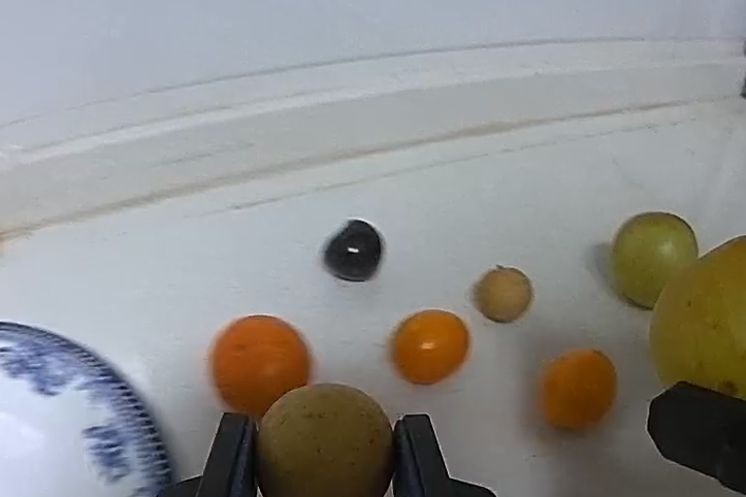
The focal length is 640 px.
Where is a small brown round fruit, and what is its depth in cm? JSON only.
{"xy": [324, 469], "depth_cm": 10.7}
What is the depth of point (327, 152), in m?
0.40
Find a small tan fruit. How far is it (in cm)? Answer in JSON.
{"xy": [505, 294], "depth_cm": 28.3}
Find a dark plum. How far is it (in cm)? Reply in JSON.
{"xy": [355, 250], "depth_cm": 30.4}
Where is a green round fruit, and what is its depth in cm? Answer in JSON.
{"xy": [652, 258], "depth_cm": 28.2}
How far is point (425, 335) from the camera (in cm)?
25.2
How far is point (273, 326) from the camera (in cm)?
24.4
